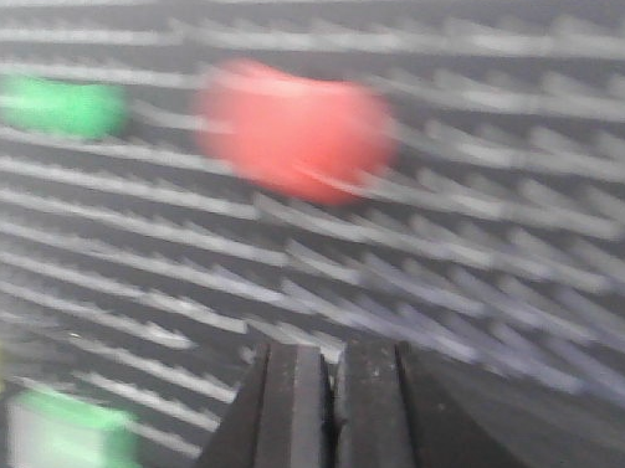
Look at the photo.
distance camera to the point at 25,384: 330 mm
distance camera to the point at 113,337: 287 mm
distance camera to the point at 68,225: 296 mm
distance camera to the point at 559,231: 185 mm
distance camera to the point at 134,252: 273 mm
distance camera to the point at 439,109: 199 mm
